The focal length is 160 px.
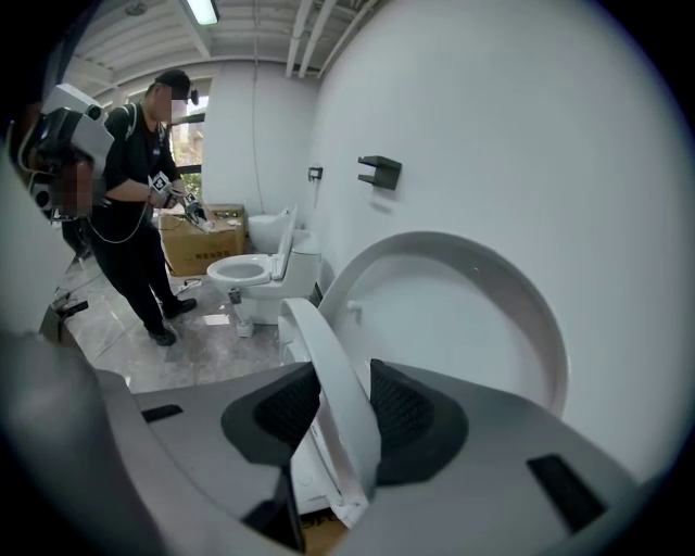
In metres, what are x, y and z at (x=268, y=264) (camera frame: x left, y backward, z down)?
(0.539, -1.057, -0.101)

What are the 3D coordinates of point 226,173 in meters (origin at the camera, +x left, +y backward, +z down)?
(1.689, -1.740, -1.482)

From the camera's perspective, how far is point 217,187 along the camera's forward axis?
5.898 ft

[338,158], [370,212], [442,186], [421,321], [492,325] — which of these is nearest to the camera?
[492,325]

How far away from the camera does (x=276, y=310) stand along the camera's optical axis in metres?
1.080

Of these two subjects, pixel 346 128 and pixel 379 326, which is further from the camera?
pixel 346 128

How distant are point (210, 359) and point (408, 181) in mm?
1350

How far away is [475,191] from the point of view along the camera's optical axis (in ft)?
0.952

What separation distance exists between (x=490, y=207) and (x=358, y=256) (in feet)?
1.027

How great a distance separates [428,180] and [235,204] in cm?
256.3

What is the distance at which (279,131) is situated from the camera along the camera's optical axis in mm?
1648

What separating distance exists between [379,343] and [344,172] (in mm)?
1009

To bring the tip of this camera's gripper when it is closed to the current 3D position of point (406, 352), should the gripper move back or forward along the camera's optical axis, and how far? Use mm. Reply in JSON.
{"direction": "forward", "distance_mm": 89}

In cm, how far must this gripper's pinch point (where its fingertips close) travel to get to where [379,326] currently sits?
14.4

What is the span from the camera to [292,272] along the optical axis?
3.046ft

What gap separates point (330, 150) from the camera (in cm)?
110.2

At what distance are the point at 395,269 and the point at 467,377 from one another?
152mm

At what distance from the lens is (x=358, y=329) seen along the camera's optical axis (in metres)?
0.273

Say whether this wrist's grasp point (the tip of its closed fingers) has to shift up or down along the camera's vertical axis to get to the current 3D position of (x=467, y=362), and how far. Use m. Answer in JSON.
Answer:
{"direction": "down", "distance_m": 0.031}

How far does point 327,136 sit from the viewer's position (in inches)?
45.62

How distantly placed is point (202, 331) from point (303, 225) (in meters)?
1.685

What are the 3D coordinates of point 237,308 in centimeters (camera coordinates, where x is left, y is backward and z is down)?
(71.4, -93.8, 19.4)

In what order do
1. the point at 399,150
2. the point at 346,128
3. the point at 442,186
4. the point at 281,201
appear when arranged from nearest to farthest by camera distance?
the point at 442,186, the point at 399,150, the point at 346,128, the point at 281,201

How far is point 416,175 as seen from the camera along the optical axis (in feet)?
1.435

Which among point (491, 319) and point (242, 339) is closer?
point (491, 319)

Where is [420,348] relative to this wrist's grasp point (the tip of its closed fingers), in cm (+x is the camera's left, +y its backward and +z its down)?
(-9.6, -7.4, 3.1)

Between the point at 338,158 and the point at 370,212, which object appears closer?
the point at 370,212
